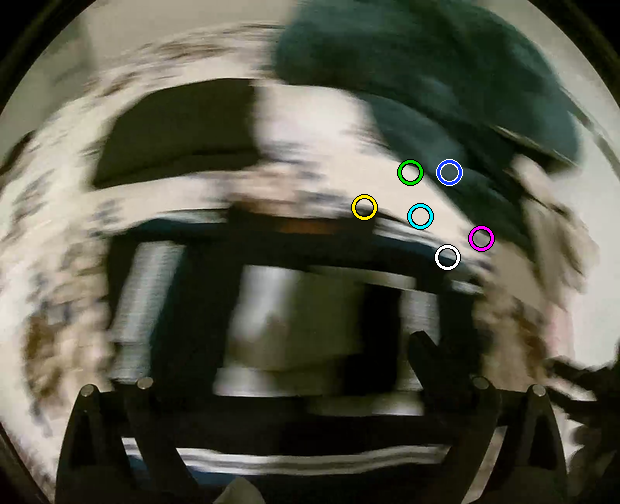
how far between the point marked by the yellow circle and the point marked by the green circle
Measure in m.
Approx. 0.120 m

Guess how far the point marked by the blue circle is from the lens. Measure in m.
Approx. 0.342 m

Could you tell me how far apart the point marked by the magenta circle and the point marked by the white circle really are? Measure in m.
Approx. 0.097 m

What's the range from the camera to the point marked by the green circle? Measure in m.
Approx. 0.355 m

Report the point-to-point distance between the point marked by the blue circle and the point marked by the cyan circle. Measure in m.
Approx. 0.111 m

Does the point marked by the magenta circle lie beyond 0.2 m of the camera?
Yes

